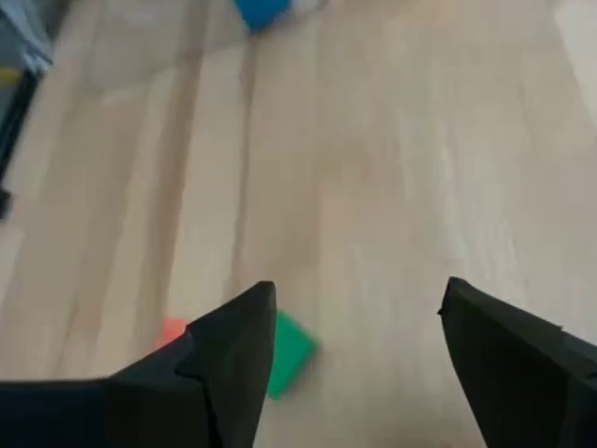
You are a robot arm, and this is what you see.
### Checking: how far is the point at (425, 390) from my camera right now?
168 mm.

### I want the one farther from the camera, the point at (207, 275) or the point at (537, 372).
The point at (207, 275).

### the point at (449, 98) or the point at (593, 324) nearer to camera
The point at (593, 324).

### How far off is the point at (378, 132) from whoever took this picture?
232 mm.

### Kindly provide the distance between the point at (207, 275) and the point at (87, 364).
88 mm.

### Quick one: depth of the point at (87, 364)?
243 mm.

